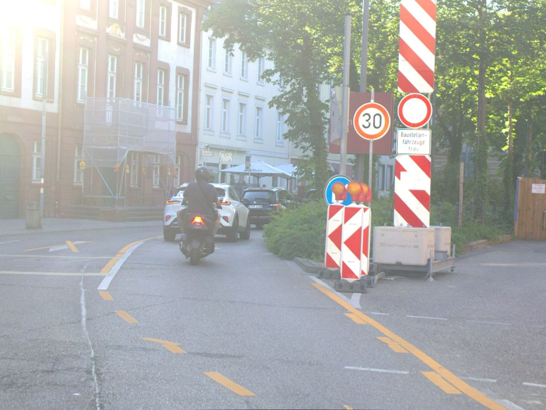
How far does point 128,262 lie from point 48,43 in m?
28.1

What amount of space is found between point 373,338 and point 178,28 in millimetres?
47067

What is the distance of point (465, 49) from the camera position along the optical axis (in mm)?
35690

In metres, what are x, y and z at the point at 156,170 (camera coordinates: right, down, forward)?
(-5.40, -1.59, 54.26)

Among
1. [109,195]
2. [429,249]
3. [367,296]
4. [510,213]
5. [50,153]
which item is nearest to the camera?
[367,296]

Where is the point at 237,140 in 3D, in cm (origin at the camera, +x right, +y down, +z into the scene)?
(-198, -353, 6465)

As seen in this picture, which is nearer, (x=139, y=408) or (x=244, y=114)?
(x=139, y=408)

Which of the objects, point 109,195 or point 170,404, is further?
point 109,195

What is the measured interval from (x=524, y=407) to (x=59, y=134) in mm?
39914

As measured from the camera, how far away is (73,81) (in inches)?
1850

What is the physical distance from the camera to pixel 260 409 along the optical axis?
298 inches

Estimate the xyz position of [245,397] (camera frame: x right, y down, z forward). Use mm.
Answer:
(-181, 1284, 7850)

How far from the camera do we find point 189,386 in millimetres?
8292

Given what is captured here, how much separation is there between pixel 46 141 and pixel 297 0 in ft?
53.3

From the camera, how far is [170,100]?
2237 inches

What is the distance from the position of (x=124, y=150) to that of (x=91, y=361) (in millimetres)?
38912

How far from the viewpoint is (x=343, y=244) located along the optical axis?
61.3 ft

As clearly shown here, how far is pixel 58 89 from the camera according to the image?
46450 millimetres

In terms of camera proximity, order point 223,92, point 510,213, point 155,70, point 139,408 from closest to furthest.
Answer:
point 139,408, point 510,213, point 155,70, point 223,92

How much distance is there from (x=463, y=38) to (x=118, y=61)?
1919cm

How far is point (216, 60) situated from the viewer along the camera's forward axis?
61.8 meters

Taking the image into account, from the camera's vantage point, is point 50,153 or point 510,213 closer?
point 510,213

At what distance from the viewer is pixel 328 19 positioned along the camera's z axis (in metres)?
33.5
